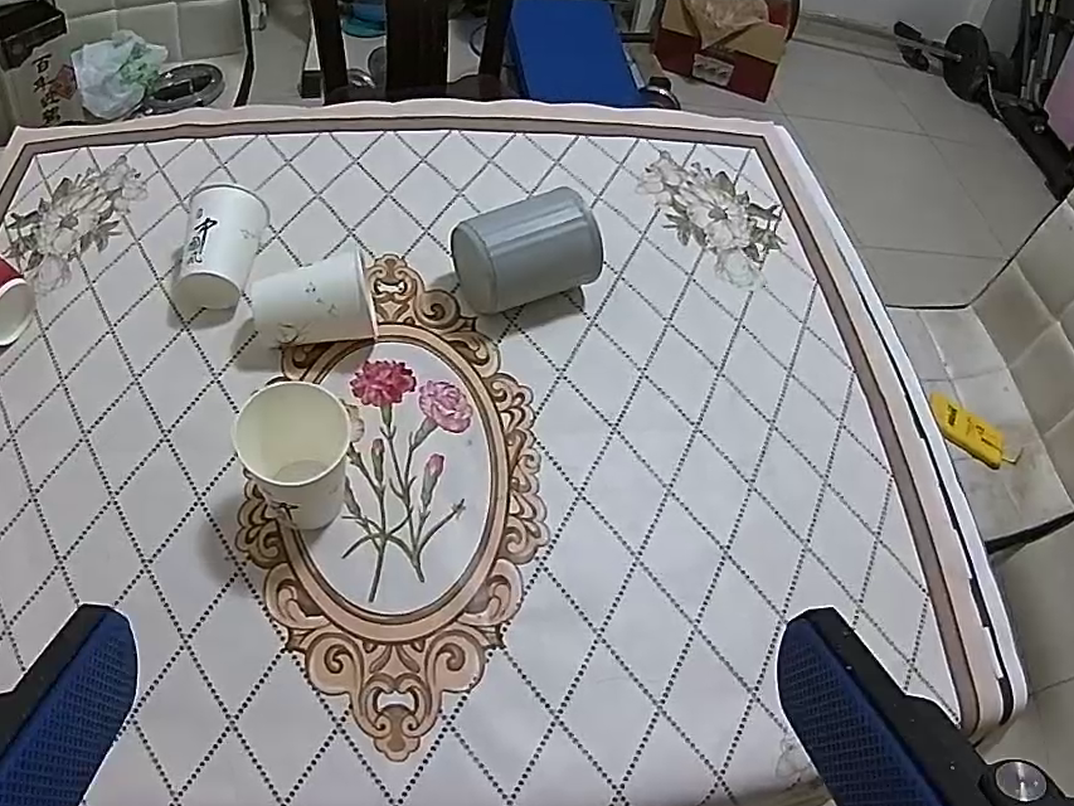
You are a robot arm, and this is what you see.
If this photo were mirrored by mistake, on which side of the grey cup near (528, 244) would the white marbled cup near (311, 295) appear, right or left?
right
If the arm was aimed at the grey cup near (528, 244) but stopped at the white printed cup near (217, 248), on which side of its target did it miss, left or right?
left
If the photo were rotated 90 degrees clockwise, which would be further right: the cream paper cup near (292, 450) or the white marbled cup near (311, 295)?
the white marbled cup
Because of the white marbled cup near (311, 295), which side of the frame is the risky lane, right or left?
left
